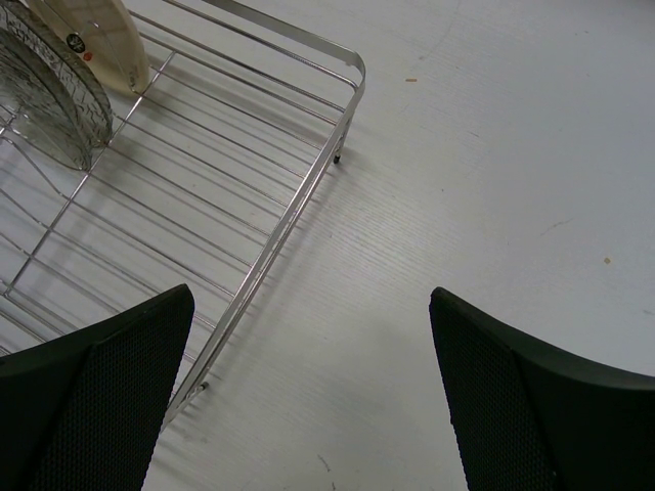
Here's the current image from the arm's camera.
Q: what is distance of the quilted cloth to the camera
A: can't see any quilted cloth
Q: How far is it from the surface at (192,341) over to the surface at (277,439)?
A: 11.3 cm
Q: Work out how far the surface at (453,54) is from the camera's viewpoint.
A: 39.9 cm
